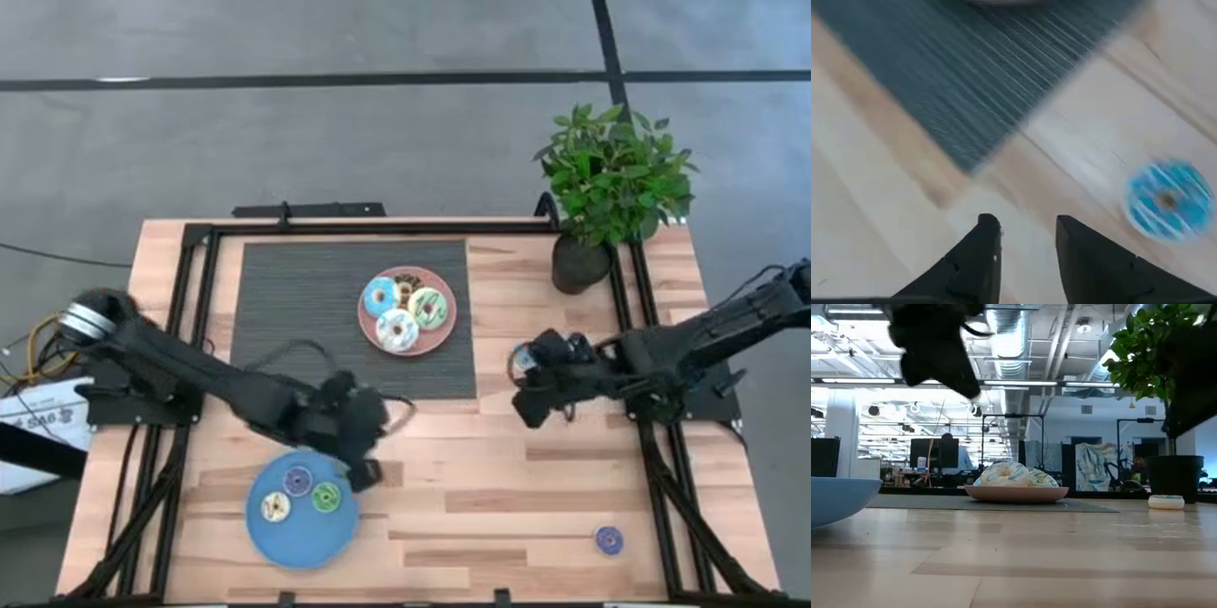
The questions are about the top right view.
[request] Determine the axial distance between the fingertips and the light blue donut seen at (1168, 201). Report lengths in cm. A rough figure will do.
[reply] approx. 7 centimetres
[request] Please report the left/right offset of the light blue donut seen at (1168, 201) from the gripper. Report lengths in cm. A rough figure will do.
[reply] right: 9 centimetres
